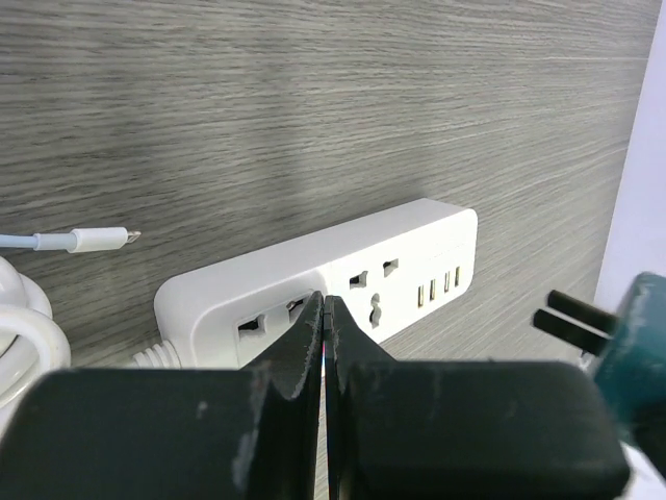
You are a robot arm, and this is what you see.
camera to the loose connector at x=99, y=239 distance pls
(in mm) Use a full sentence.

The camera is separated from the loose connector at x=99, y=239 by 118 millimeters.

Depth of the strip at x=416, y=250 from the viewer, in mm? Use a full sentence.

From where the picture was taken, the strip at x=416, y=250 is about 187 millimeters away.

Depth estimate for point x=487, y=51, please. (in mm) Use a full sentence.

The z-distance from the camera to point x=487, y=51 is 235 millimeters.

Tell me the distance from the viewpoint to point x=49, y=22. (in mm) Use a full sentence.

Looking through the camera, point x=49, y=22 is about 105 millimeters away.

